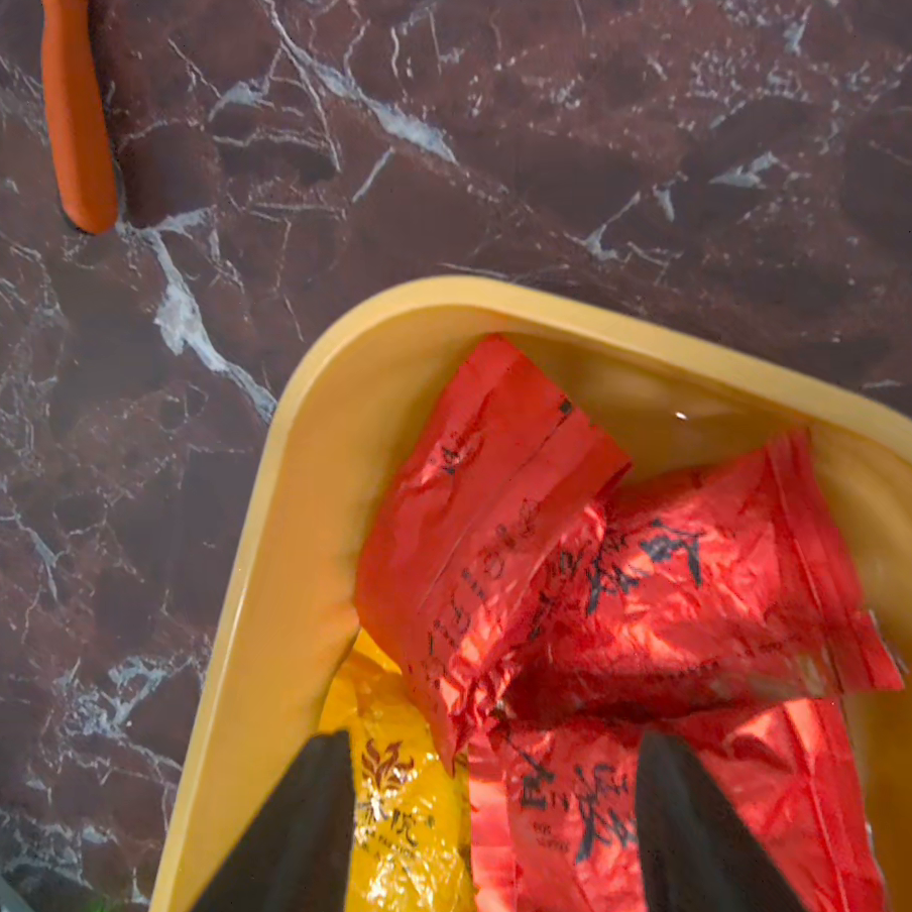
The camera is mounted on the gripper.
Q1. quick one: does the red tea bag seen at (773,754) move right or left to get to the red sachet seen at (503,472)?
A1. Left

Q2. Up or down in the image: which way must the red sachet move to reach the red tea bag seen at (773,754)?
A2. Down

